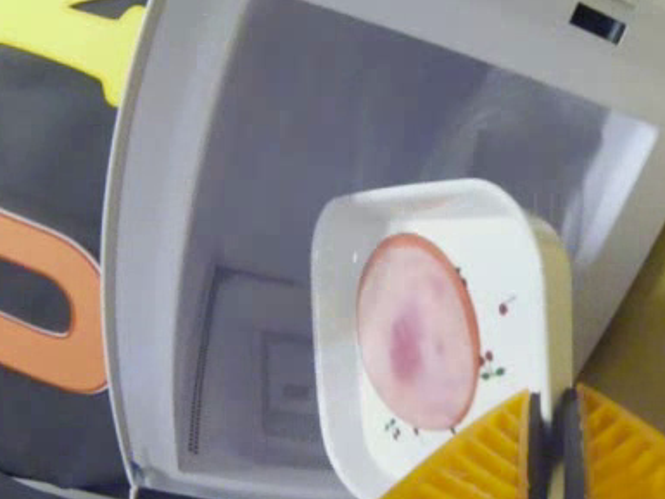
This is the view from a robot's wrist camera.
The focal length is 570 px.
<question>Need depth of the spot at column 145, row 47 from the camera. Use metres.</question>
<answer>0.170</answer>
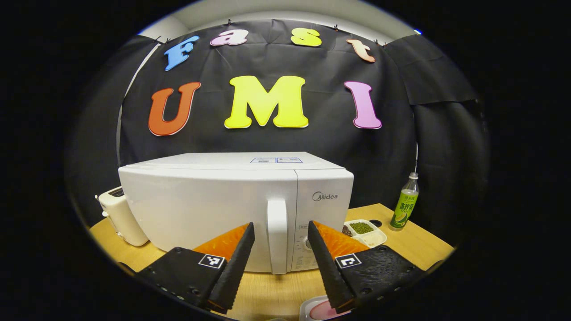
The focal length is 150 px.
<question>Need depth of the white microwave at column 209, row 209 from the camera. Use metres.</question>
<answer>0.141</answer>
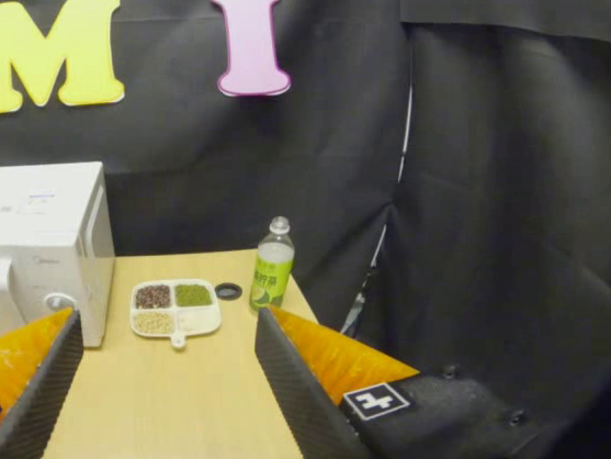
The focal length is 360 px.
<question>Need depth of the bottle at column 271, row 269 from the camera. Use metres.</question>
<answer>0.579</answer>
